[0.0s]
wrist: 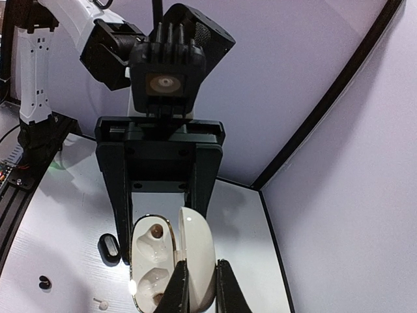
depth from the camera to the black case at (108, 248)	41.3 centimetres
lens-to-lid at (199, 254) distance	9.2 centimetres
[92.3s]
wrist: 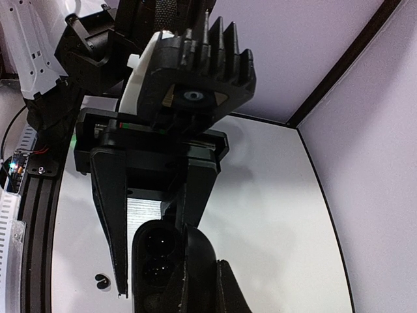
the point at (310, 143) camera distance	74.0 centimetres
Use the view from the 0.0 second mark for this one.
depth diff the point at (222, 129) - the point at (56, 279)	-14.3 centimetres
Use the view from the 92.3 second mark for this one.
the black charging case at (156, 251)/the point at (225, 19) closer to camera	The black charging case at (156, 251)
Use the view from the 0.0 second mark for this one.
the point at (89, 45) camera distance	21.1 centimetres
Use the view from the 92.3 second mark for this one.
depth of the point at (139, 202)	42.4 centimetres
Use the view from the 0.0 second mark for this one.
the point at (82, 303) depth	31.4 centimetres
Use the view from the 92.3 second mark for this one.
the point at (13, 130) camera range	38.7 centimetres
